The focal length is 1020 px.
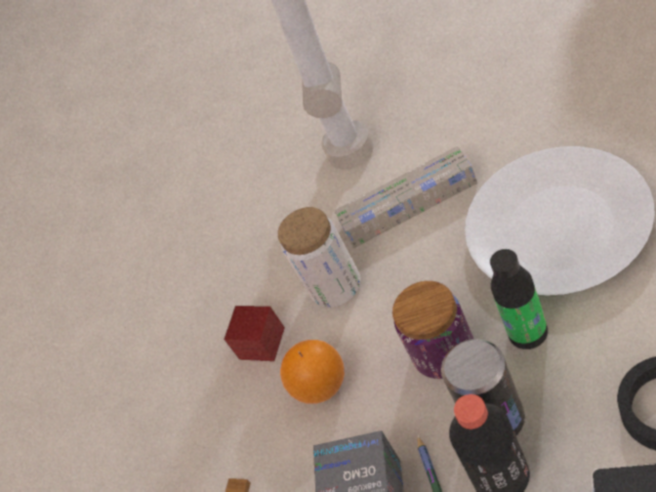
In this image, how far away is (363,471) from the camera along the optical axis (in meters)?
1.055

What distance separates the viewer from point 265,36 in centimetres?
167.9

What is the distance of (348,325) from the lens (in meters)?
1.268

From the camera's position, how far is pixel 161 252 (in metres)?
1.455

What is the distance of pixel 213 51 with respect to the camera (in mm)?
1702

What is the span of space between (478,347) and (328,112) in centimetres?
44.4

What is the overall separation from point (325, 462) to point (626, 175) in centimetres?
51.2

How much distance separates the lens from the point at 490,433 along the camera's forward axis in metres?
0.977

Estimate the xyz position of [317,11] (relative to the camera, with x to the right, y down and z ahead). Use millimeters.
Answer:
(-17, -386, 1673)

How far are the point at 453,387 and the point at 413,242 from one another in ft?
1.061

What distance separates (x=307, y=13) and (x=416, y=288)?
0.371 m

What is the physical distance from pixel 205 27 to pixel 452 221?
0.667 meters

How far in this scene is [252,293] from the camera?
4.437 ft

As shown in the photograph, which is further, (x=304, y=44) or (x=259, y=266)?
(x=259, y=266)

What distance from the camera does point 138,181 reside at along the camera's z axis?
5.137 ft

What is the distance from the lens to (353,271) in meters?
1.275

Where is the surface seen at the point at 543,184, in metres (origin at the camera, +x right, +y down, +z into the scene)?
(0.274, -0.078, 1.292)

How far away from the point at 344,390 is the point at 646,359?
351 millimetres

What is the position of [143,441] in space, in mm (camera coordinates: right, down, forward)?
(-228, 243, 1265)
